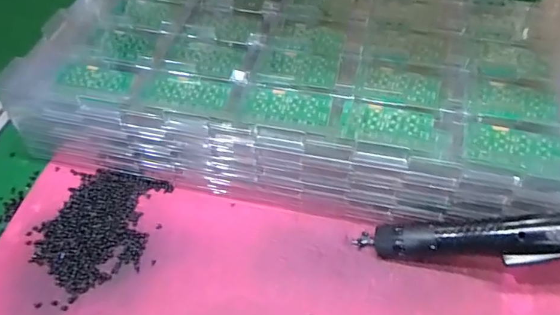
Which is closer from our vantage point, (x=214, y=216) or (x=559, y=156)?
(x=559, y=156)

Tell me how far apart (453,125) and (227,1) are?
350 mm

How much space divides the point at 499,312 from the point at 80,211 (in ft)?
1.513

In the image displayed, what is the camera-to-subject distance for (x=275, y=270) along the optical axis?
1.622 feet

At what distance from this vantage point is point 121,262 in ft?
1.645

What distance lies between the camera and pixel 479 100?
50.3 cm

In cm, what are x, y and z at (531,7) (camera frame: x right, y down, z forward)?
(32.3, -19.3, 58.7)

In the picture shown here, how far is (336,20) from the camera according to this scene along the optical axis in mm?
595

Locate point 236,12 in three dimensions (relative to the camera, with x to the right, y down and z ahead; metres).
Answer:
(-0.060, -0.199, 0.619)

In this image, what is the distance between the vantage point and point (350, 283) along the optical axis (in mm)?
482

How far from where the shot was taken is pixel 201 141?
0.493 m

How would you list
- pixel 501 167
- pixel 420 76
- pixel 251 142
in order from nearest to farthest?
pixel 501 167 → pixel 251 142 → pixel 420 76

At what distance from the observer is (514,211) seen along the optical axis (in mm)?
447

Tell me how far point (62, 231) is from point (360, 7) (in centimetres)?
46.5

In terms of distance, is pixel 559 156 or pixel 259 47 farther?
pixel 259 47

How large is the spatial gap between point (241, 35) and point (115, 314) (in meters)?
0.361

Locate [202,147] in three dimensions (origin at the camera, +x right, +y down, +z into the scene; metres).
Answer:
(-0.085, -0.012, 0.501)

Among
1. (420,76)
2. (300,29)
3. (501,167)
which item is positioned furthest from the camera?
(300,29)

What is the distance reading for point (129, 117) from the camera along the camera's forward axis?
49.0cm

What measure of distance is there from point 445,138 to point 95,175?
1.370ft

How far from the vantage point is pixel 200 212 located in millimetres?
540

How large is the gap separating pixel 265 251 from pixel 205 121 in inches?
6.21

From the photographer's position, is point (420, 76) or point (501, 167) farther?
point (420, 76)
